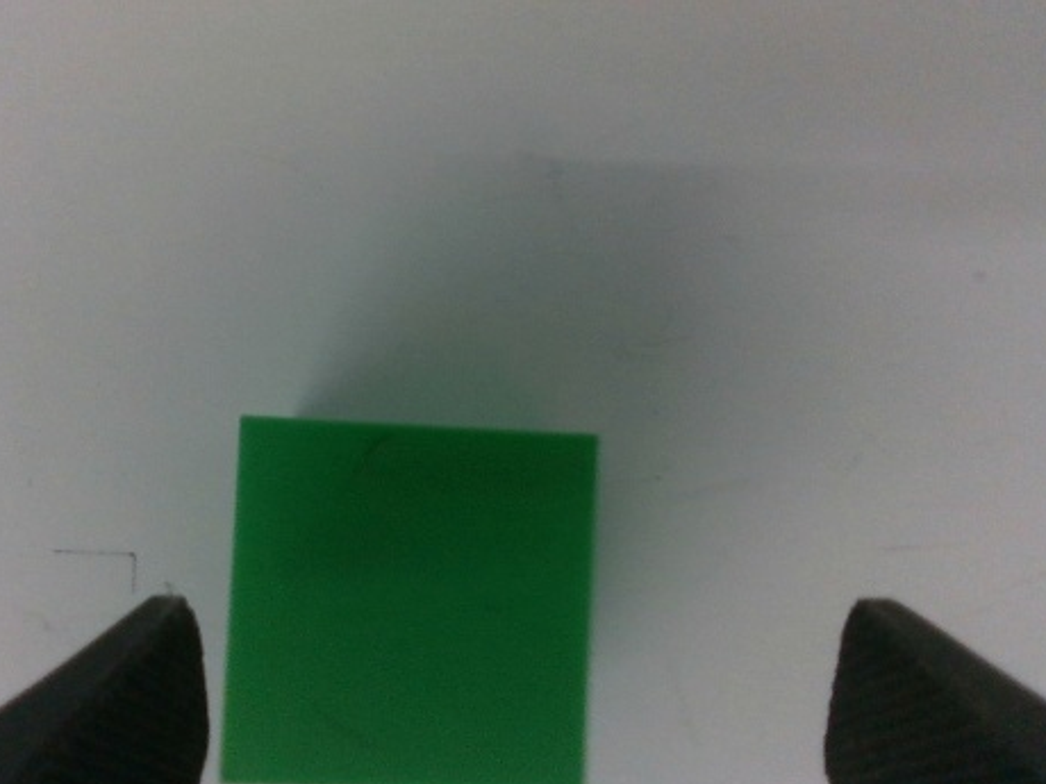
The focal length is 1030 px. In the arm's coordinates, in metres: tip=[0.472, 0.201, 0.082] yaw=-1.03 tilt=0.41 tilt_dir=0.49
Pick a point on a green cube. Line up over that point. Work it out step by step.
Green cube: pixel (410, 632)
Where the gripper would land: (503, 643)
Gap right in the picture ≈ -0.013 m
Gap up in the picture ≈ 0.002 m
Picture right, in the arm's axes = (cos(yaw), sin(yaw)) = (cos(-1.03), sin(-1.03)) = (0.515, -0.857)
Picture up, in the arm's axes = (-sin(yaw), cos(yaw)) = (0.857, 0.515)
Move = gap right * picture right + gap up * picture up = -0.013 * (0.515, -0.857) + 0.002 * (0.857, 0.515) = (-0.005, 0.012) m
Target = tip + move = (0.472, 0.201) + (-0.005, 0.012) = (0.467, 0.213) m
Length of the move = sqrt((-0.005)^2 + 0.012^2) = 0.013 m
Lined up before moving (within 0.02 m)? 0.013 < 0.02, so yes
